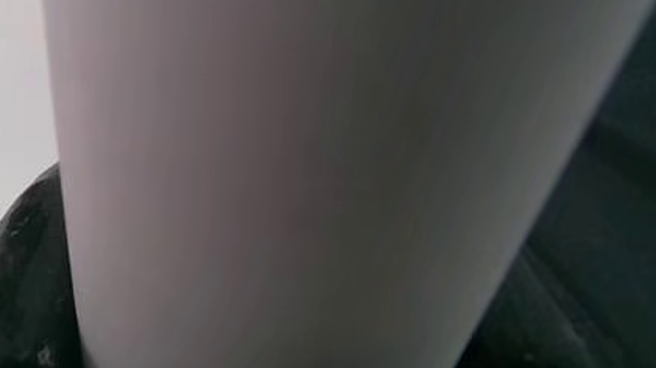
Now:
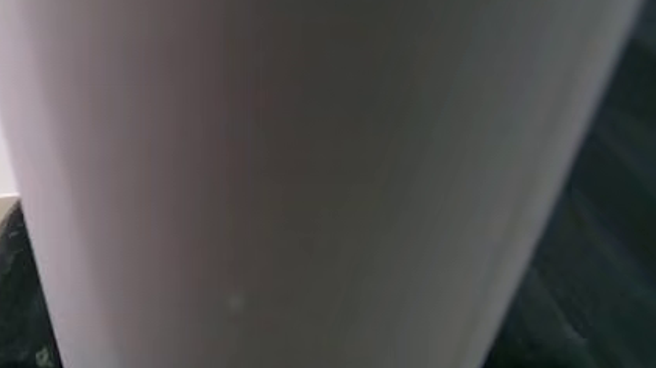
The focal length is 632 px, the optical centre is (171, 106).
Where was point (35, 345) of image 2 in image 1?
on the gripper
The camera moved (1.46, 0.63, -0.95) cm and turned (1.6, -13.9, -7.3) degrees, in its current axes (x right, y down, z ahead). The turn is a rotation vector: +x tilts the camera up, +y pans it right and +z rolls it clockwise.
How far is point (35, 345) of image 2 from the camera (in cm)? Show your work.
In image 1: it moves with the camera, so can't triangulate
Depth: about 6.0 cm
